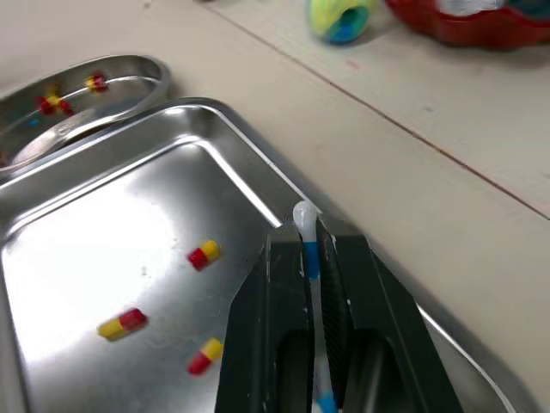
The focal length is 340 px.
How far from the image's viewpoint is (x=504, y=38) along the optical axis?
264mm

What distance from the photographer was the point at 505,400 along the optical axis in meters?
0.124

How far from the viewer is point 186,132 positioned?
262 millimetres

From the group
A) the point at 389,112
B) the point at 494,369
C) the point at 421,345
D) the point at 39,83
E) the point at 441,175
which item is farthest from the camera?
the point at 39,83

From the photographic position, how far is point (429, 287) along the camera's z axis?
6.70 inches

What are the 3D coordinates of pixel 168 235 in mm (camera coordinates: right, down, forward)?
(-69, 18, 213)

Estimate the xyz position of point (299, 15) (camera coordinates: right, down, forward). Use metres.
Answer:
(0.025, -0.216, 0.375)

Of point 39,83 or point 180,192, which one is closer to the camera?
point 180,192

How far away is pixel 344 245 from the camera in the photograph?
7.6 centimetres

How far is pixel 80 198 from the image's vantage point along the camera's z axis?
0.788 ft

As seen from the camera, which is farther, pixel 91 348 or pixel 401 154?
pixel 401 154

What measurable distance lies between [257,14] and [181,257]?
317mm

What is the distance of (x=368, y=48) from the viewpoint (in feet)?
1.041

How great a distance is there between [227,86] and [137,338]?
220 mm

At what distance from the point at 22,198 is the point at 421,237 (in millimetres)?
264

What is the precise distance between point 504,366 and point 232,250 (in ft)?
0.461

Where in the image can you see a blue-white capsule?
(306, 242)

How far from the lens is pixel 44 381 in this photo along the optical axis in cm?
16.5
